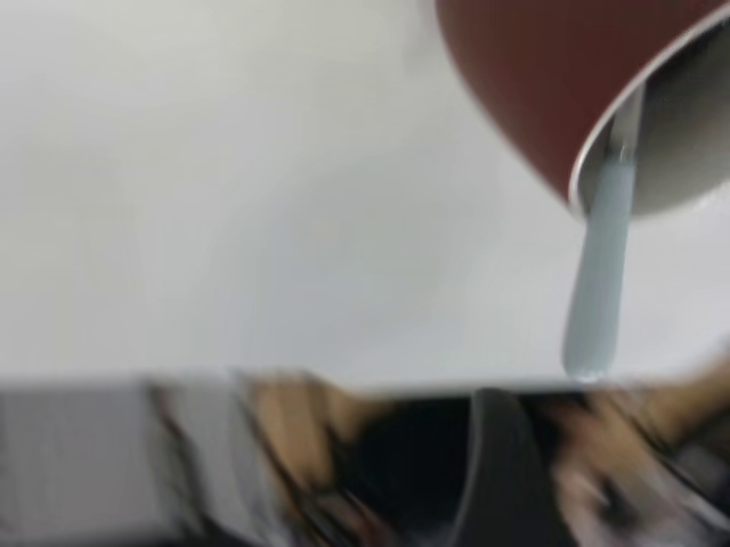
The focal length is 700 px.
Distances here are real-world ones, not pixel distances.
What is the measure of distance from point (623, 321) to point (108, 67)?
0.446 metres

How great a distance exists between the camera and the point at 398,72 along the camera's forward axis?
256 millimetres

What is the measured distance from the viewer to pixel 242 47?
0.224 meters

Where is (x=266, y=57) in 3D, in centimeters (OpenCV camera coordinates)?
(-3.5, -7.4, 23.1)

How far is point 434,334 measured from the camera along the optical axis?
44.8cm

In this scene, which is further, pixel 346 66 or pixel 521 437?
pixel 346 66

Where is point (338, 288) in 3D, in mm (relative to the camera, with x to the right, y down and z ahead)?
(-18, 4, 363)

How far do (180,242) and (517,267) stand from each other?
207mm

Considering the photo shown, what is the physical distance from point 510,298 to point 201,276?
0.211 m

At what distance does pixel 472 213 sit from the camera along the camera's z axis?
0.351 m

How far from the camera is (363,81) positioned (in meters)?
0.253

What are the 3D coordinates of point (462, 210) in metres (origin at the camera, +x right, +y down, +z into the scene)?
(0.044, -0.036, 0.345)

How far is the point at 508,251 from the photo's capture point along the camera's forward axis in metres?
0.395

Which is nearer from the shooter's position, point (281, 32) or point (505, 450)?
point (505, 450)

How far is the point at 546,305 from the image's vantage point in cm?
47.6

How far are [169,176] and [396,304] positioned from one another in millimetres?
174

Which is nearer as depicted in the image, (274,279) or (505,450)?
(505,450)

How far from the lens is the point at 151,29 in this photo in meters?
0.208

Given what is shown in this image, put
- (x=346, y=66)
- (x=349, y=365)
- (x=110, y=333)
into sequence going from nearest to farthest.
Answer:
1. (x=346, y=66)
2. (x=110, y=333)
3. (x=349, y=365)

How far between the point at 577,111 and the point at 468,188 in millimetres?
180

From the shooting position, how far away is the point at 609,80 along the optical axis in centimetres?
14.3

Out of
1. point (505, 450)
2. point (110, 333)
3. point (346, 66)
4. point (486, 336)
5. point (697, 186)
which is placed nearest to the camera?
point (505, 450)

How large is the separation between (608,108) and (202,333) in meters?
0.253
